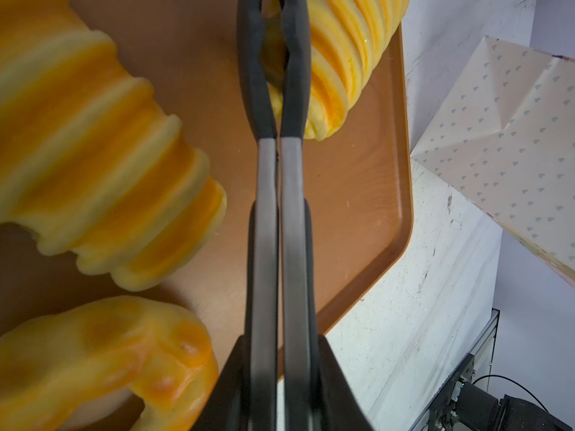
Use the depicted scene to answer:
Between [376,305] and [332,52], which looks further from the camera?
[376,305]

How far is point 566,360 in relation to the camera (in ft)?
1.992

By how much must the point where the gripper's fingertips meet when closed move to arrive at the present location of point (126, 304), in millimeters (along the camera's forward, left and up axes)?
(8, 66, 14)

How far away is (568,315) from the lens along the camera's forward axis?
58.0cm

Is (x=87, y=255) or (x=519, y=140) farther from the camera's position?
(x=519, y=140)

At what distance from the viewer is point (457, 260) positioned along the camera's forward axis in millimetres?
420

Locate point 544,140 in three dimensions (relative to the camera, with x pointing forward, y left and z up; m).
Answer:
(0.197, -0.205, 0.056)

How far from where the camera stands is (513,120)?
21.5 centimetres

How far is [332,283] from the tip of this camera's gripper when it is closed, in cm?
12.8

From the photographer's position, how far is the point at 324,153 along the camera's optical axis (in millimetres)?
186

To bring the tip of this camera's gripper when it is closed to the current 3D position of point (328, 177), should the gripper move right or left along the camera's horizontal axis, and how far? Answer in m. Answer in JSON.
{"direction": "right", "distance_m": 0.035}

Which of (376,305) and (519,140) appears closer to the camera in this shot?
(519,140)

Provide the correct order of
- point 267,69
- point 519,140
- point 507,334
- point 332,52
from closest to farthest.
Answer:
point 267,69
point 332,52
point 519,140
point 507,334

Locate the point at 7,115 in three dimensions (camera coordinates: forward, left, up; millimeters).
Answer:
(59, 71, 24)

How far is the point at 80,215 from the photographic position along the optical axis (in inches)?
2.80

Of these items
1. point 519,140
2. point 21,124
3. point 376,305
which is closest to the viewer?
point 21,124

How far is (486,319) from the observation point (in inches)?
24.10

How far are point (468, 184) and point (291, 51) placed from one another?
224 millimetres

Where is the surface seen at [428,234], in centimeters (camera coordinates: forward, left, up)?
(33.4, -19.2, -2.4)

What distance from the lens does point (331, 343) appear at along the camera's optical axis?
232mm

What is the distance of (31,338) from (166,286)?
0.170 feet

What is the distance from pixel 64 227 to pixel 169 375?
78 millimetres

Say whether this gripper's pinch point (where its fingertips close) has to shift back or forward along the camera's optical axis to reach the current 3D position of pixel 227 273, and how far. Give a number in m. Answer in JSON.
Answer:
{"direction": "forward", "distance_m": 0.054}

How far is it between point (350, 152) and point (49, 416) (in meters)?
0.217

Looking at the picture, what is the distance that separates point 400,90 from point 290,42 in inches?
6.88

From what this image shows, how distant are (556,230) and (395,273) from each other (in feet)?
0.454

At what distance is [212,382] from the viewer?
0.422 feet
